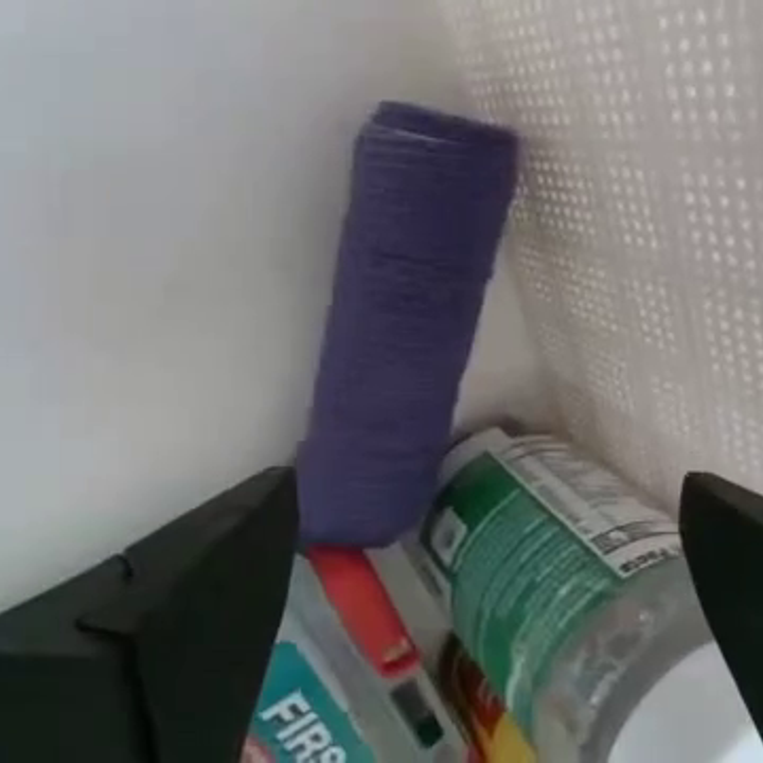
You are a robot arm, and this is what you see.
Question: If you want to line up with the jar at column 571, row 573, is it a left or a right move? Tell me briefly.
Answer: Right, I think.

Question: Which direction, left or right, aligns the end effector with the purple cylinder at column 395, row 318? Tell me briefly.
Answer: My answer: left.

Question: how far till the fingertips are even with the jar at column 571, row 573
Tell me briefly.
Answer: Still 4.2 cm.

Question: vertical offset, wrist-cam image, gripper line to the jar at column 571, row 573
Tell me briefly.
Answer: You need 4.2 cm down.

